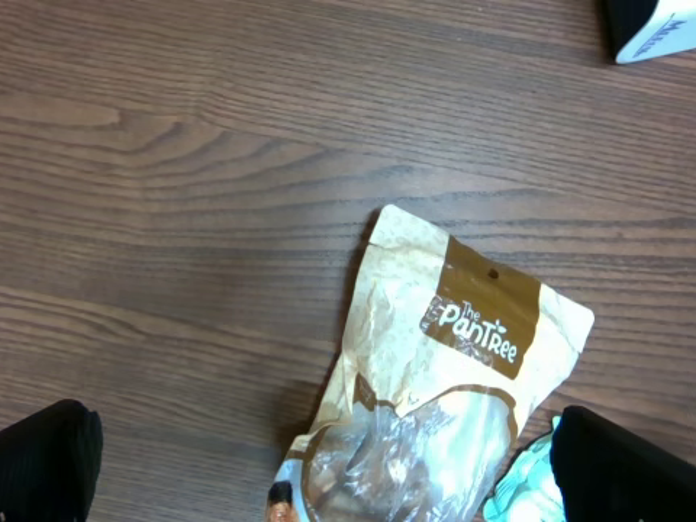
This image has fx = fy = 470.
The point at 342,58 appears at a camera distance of 29.6 centimeters.
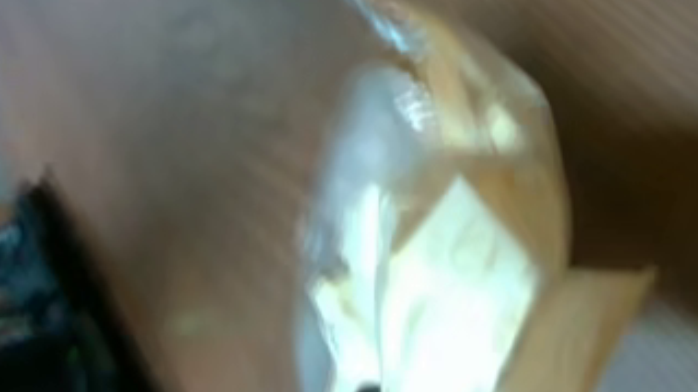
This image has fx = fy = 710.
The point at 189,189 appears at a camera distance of 40.8 centimeters.
